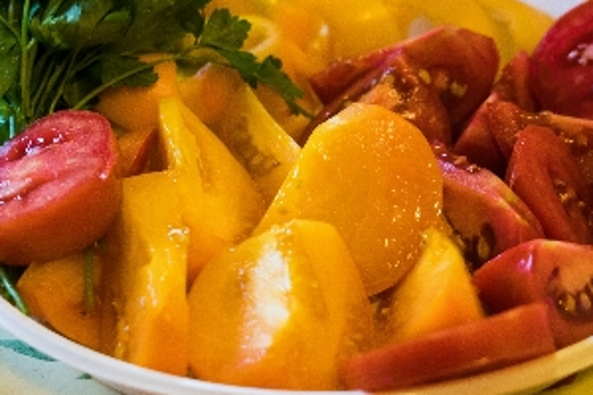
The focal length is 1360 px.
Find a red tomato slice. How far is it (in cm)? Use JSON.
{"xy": [453, 352], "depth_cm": 38.0}
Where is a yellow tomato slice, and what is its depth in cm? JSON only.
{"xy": [147, 277], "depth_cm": 41.7}
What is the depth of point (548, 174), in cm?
46.3
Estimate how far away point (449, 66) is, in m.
0.528
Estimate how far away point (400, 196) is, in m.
0.444
